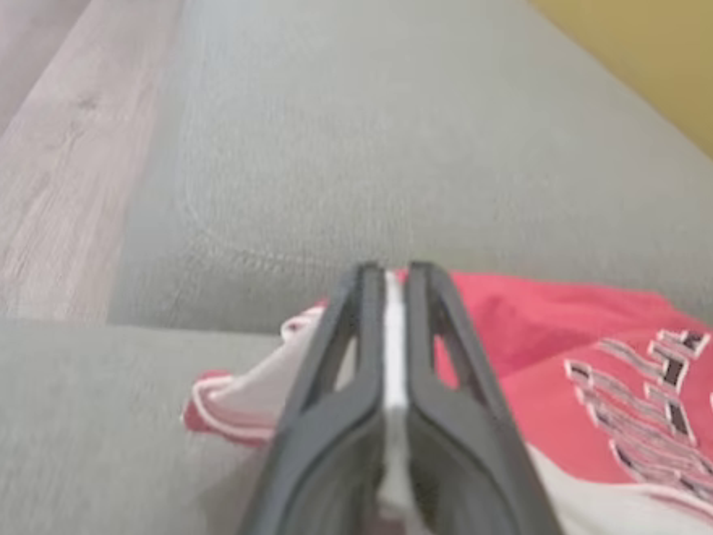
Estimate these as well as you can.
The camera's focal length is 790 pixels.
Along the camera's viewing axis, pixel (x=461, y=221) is 55.6 centimeters out.
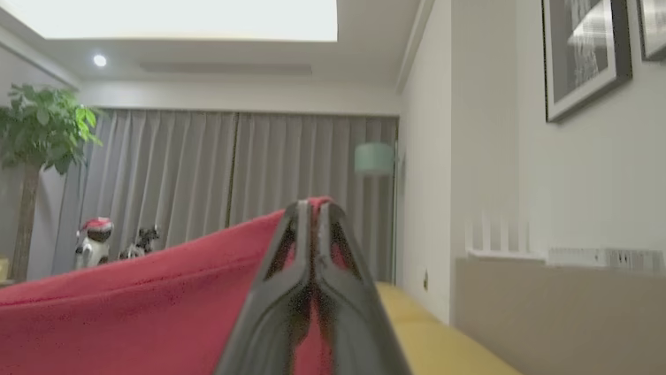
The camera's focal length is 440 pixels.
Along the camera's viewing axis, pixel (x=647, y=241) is 100.1 centimeters out.
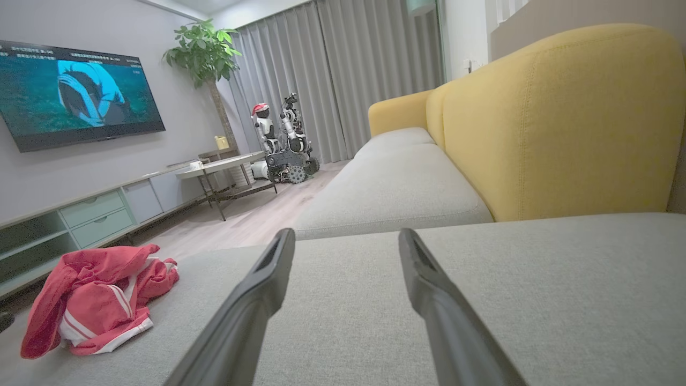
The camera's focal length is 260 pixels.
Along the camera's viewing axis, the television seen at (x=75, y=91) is 195.4 centimeters out.
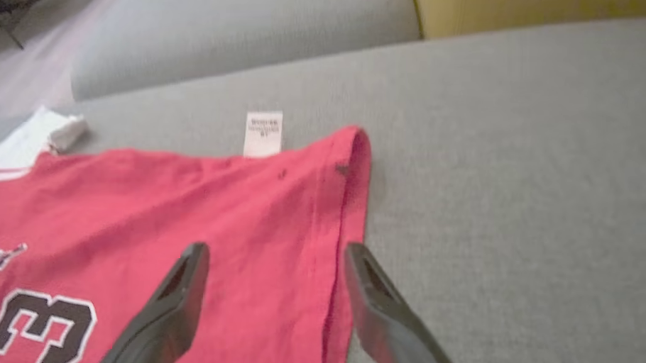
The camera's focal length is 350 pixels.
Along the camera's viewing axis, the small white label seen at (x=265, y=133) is 24.9 centimeters out.
